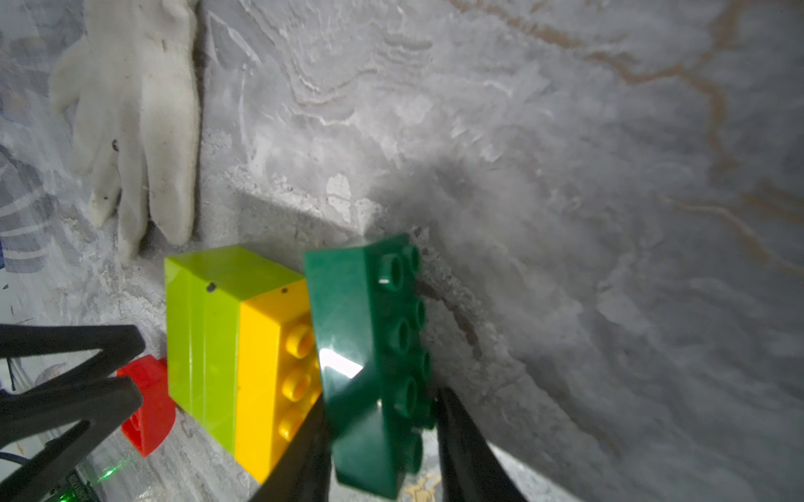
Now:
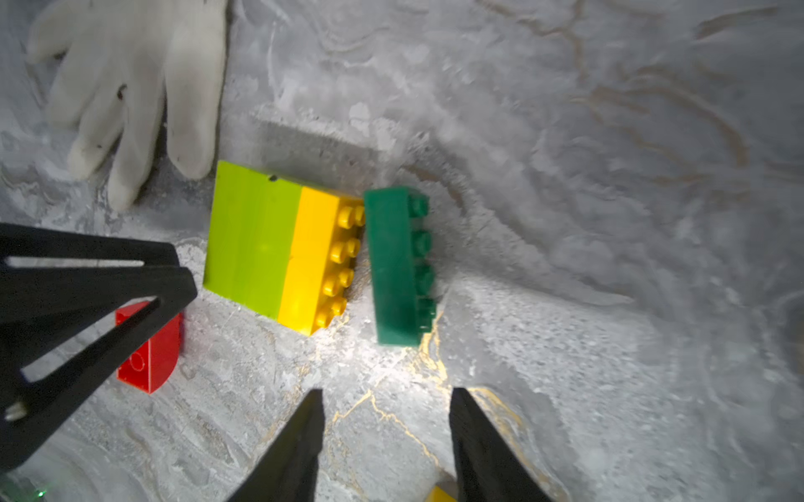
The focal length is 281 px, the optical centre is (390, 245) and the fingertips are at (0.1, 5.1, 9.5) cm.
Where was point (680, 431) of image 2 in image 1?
out of view
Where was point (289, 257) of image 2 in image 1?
[237, 387]
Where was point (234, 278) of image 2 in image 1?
[186, 391]
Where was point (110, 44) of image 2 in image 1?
[103, 94]
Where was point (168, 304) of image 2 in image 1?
[101, 424]
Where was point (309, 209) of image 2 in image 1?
[249, 332]
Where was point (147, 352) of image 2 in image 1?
[138, 417]
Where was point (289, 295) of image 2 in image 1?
[242, 431]
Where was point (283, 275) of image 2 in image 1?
[233, 406]
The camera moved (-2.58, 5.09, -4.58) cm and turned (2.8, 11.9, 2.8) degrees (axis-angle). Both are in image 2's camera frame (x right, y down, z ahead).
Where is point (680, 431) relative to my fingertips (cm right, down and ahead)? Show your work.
Same point in image 1: out of view, so can't triangulate
Depth by eye ~ 12.4 cm
Right of the camera ~ 12.8 cm
Down from the camera ~ 7.7 cm
From the fingertips = (right, down, depth) - fingertips = (12.8, 7.7, 12.4) - (0.1, 5.1, 9.5) = (12.7, 2.6, 2.9) cm
Between the fingers? no
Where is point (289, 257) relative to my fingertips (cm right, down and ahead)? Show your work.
Same point in image 1: (237, 387)
Lens distortion: small
With the camera's turn undone = (237, 387) rotated by (-2.8, -11.9, -2.8) degrees = (153, 439)
Disparity in y = 439 - 257 = 182 px
Pixels from centre = 439 - 245 = 194 px
Depth = (focal length * move down - pixels from centre * move ahead) / disparity = (281 * 5.09 - 194 * (-4.58)) / 182 = (1430.29 - (-888.52)) / 182 = 2318.81 / 182 = 12.7 cm
Right of the camera = (x - centre x) * depth / focal length = (289 - 390) * 12.7 / 281 = -4.6 cm
Down from the camera = (y - centre y) * depth / focal length = (257 - 245) * 12.7 / 281 = 0.5 cm
From the fingertips = (right, down, depth) - fingertips = (-4.6, 0.5, 12.7) - (0.1, 5.1, 9.5) = (-4.7, -4.6, 3.2) cm
Between the fingers? no
